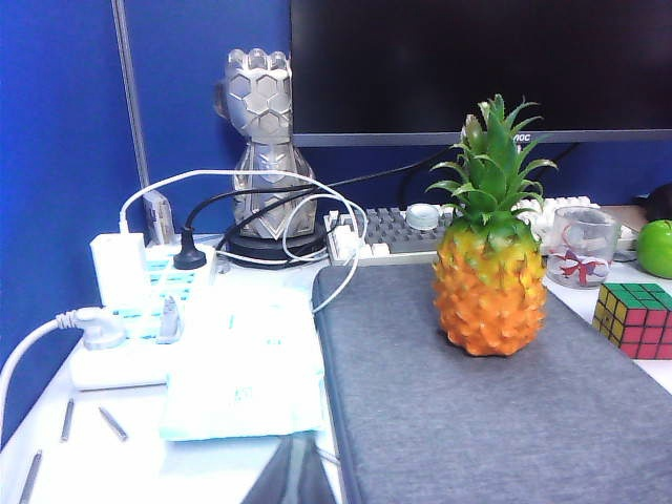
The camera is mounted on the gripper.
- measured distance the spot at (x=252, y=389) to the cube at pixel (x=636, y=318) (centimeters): 36.1
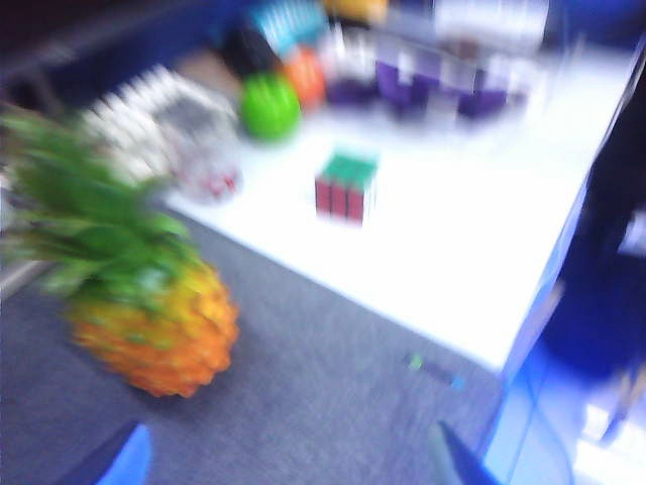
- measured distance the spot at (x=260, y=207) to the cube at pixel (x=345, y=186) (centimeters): 11.2
